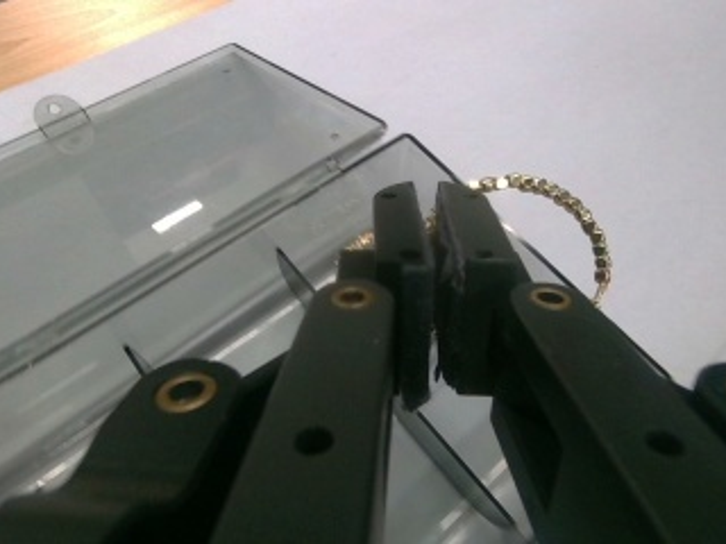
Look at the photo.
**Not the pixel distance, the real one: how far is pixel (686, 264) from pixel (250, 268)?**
Roughly 18.9 centimetres

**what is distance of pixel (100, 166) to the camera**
Roughly 22.1 centimetres

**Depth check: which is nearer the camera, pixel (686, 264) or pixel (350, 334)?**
Pixel (350, 334)

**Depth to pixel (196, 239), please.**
Roughly 15.9 centimetres

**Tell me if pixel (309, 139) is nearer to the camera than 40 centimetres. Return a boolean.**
True

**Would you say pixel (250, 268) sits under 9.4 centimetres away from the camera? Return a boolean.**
False

